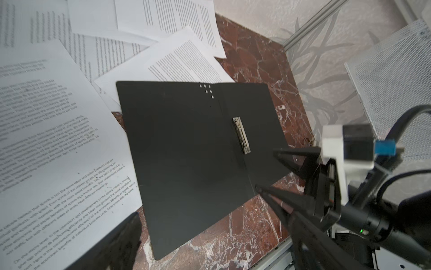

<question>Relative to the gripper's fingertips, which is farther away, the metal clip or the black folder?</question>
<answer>metal clip</answer>
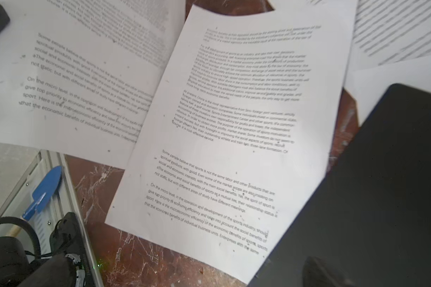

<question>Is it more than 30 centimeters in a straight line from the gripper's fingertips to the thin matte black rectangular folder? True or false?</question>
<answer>False</answer>
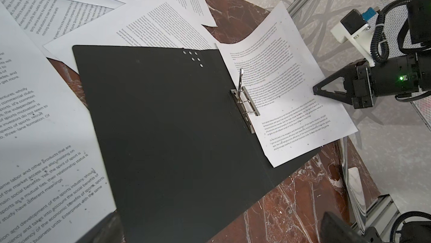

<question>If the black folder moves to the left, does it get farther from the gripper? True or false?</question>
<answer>True</answer>
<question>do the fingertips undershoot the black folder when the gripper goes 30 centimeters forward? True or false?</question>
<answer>False</answer>
